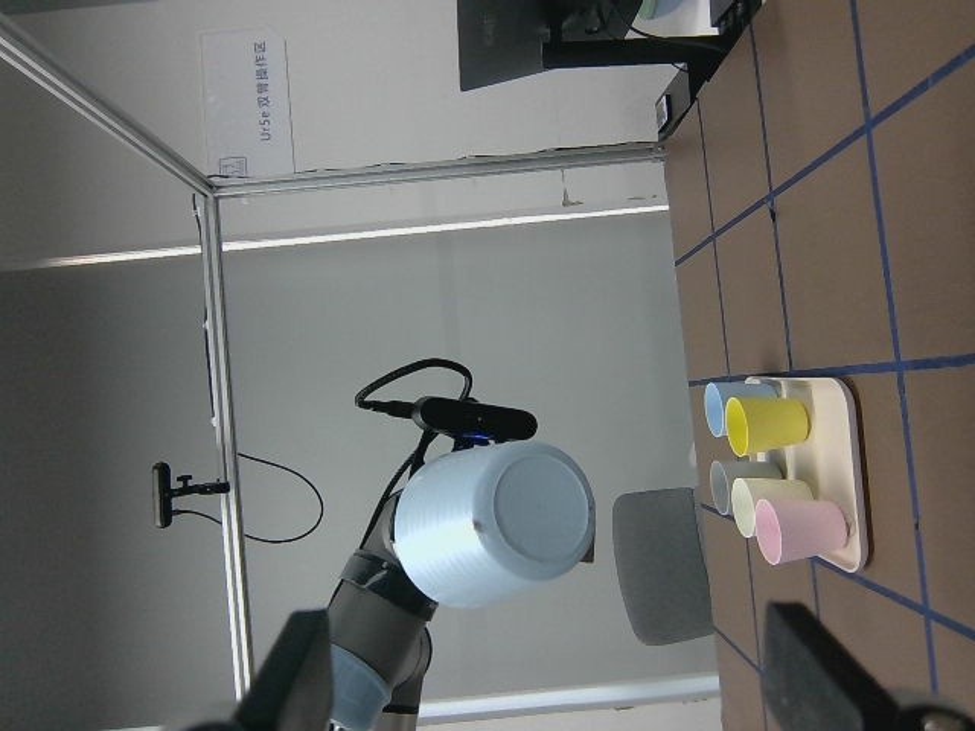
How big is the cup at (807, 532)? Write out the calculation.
Real size ≈ 10.2 cm
Edge pixels: (756, 532), (847, 532)
Size in pixels = 847 − 756 = 91 px
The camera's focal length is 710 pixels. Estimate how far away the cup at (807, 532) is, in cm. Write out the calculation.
Distance = focal length × real size / size in pixels = 710 × 10.2 / 91 = 79.6 cm
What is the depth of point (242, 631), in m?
1.322
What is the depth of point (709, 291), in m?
1.218
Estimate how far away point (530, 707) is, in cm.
240.7
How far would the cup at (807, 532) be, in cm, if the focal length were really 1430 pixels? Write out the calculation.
Distance = focal length × real size / size in pixels = 1430 × 10.2 / 91 = 160.3 cm
